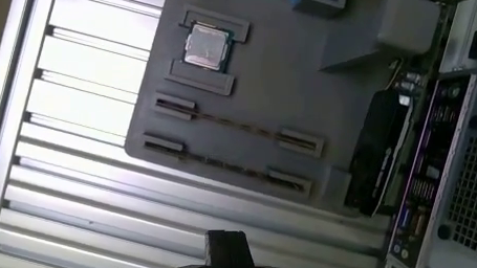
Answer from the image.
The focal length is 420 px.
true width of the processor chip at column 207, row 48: 36 millimetres.
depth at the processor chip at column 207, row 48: 344 millimetres.
